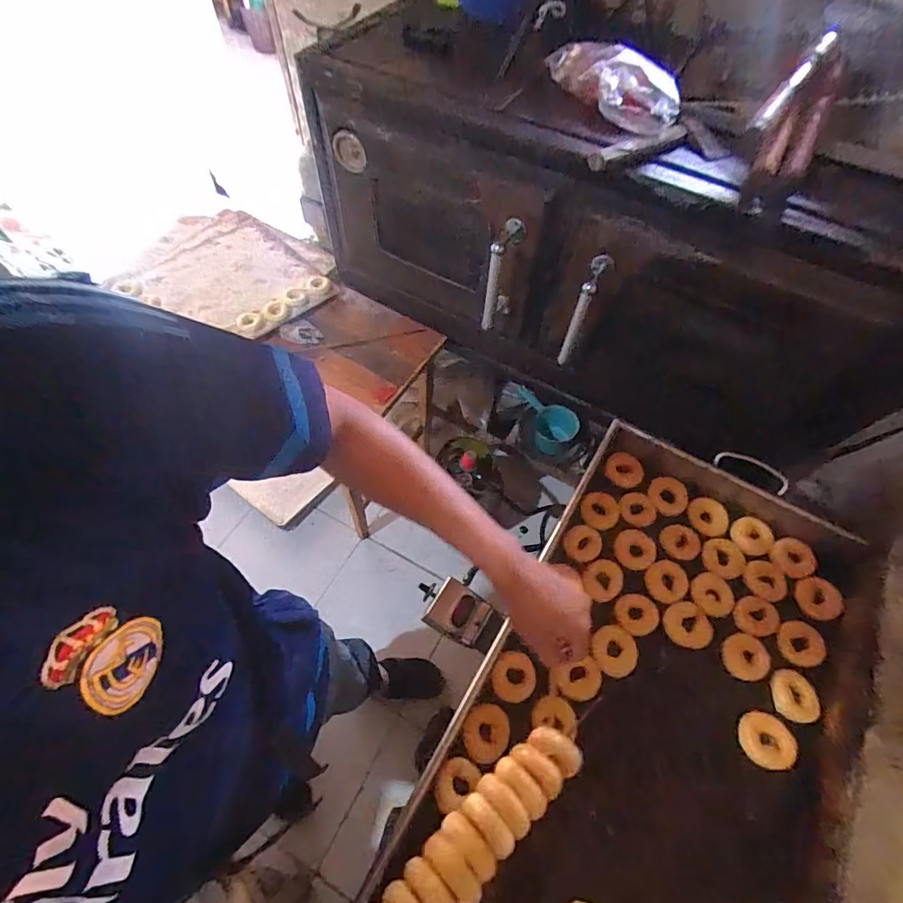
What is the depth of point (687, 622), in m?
0.754
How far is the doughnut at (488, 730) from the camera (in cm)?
67.4
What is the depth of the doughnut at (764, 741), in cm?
68.8
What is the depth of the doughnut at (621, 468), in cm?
89.8
